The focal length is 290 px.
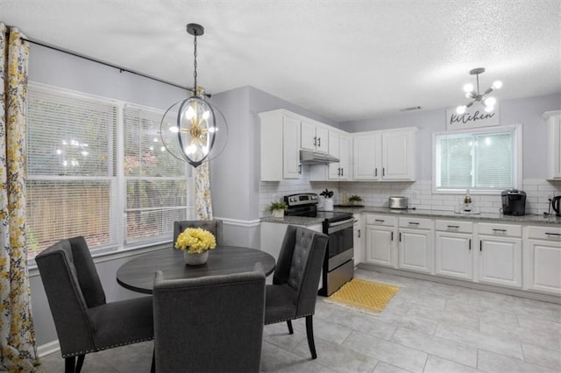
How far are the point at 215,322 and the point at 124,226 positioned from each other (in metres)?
2.12

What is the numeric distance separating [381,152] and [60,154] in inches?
168

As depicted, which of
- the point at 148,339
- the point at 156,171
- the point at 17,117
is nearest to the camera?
the point at 148,339

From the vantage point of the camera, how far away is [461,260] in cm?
378

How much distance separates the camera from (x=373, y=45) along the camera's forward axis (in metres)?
2.43

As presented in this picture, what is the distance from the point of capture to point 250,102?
3.45 metres

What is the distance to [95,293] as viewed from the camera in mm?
2092

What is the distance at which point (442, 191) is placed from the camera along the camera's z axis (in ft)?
14.7

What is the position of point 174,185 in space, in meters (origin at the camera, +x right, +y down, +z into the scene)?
(-1.26, -0.02, 3.43)

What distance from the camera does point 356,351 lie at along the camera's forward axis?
7.82 ft

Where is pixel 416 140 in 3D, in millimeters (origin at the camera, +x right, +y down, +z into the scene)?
(2205, -744, 4656)

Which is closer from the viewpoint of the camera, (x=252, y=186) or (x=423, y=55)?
(x=423, y=55)

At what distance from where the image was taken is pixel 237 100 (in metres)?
3.53

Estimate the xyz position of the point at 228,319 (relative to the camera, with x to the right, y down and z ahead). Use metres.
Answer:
(-0.24, 0.61, 1.32)

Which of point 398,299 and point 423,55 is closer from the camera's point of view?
point 423,55

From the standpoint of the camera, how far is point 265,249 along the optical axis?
3559mm

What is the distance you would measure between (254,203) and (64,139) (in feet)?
6.48

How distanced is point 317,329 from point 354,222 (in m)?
1.86

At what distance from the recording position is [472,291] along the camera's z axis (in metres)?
3.68

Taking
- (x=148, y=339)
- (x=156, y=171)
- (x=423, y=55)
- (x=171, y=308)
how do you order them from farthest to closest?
1. (x=156, y=171)
2. (x=423, y=55)
3. (x=148, y=339)
4. (x=171, y=308)

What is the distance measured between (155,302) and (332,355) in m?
1.70

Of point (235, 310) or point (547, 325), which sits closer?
point (235, 310)

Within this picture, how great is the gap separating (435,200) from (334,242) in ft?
6.75
